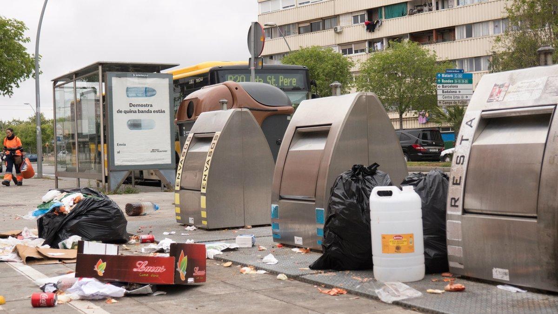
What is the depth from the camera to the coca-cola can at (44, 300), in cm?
443.8
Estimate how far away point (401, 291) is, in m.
4.438
